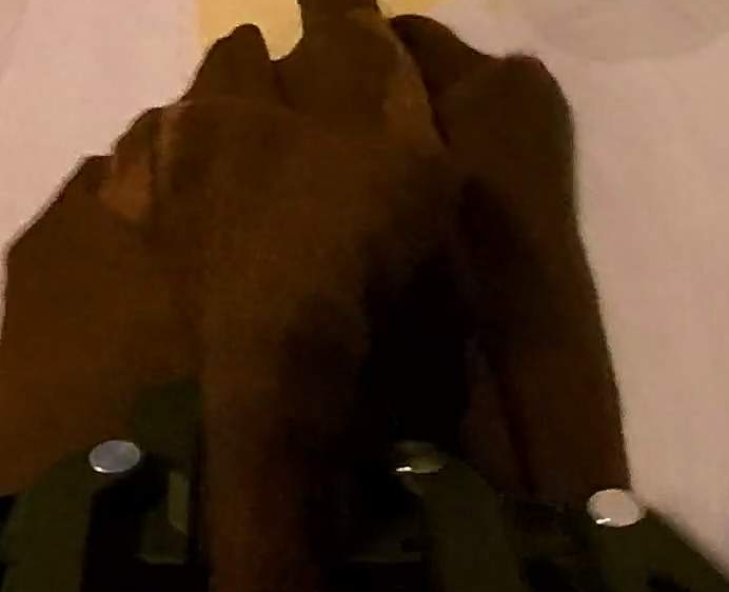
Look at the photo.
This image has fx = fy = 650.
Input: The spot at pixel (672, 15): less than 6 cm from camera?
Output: Nope
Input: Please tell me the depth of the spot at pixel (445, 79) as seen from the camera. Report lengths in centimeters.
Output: 12 cm
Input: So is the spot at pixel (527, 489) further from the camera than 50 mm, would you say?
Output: Yep
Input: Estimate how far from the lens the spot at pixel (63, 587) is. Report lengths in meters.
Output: 0.06 m
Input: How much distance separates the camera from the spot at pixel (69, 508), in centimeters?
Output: 7 cm
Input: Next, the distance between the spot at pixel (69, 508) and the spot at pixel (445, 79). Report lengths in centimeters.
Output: 10 cm
